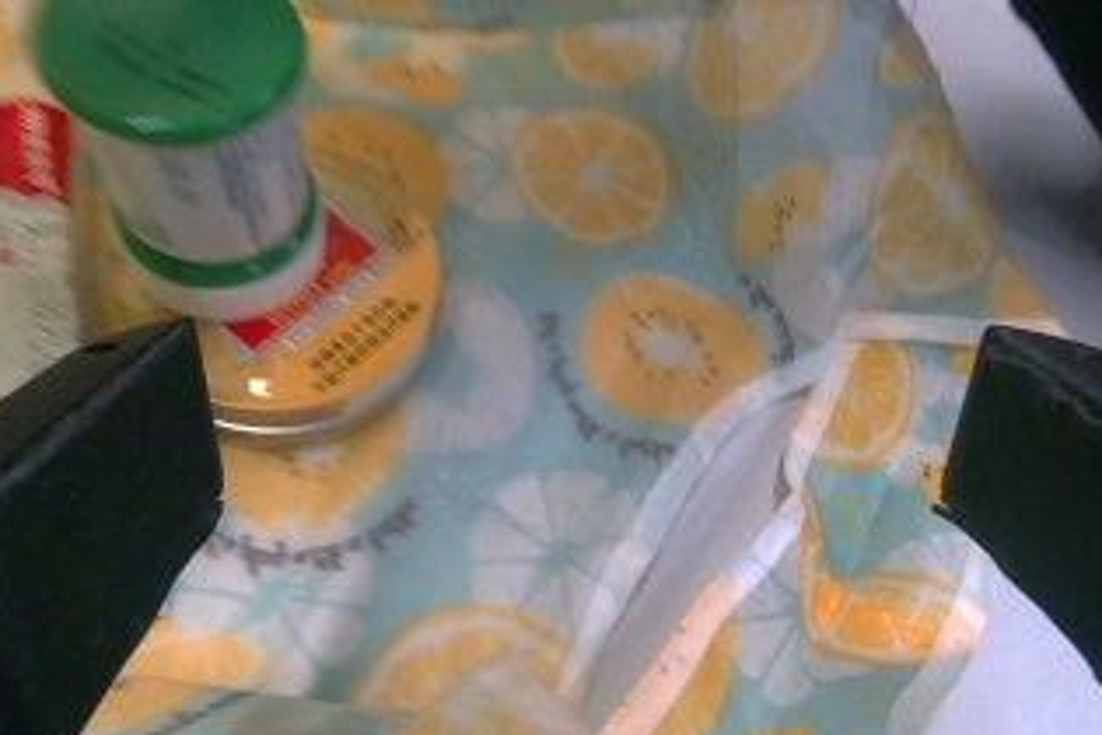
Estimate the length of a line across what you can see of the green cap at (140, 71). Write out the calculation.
Real size ≈ 3.8 cm
Edges: (40, 71), (302, 71)
Apparent size = 302 - 40 = 262 px
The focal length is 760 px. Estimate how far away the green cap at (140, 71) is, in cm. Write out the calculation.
Depth = focal length * real size / apparent size = 760 * 3.8 / 262 = 11.0 cm
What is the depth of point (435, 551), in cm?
17.0
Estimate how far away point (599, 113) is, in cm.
23.1
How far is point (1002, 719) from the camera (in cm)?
17.8
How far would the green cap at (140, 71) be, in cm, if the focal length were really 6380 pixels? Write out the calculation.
Depth = focal length * real size / apparent size = 6380 * 3.8 / 262 = 92.5 cm
